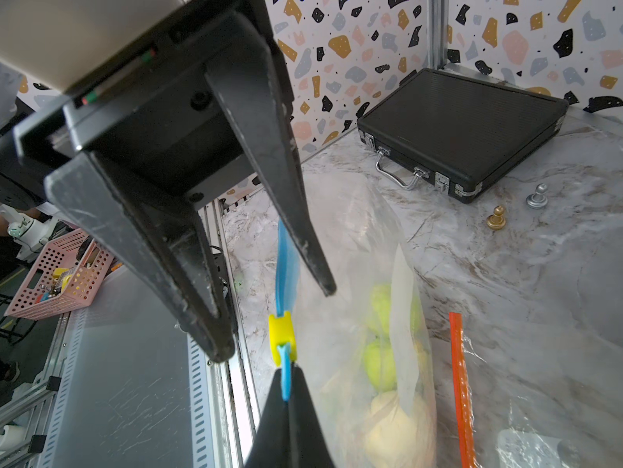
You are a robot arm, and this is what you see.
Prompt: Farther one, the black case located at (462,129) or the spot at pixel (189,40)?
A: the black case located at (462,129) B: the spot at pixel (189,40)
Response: A

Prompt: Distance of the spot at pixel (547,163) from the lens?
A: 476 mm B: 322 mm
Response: A

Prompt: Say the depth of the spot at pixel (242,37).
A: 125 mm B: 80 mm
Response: B

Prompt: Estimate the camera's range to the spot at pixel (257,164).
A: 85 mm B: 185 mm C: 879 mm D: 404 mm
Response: A

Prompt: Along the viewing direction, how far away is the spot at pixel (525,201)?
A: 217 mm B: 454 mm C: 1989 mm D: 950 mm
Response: B

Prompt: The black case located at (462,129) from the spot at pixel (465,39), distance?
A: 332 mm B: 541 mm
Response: A

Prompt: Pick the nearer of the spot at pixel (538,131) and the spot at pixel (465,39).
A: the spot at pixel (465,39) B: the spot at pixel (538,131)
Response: B

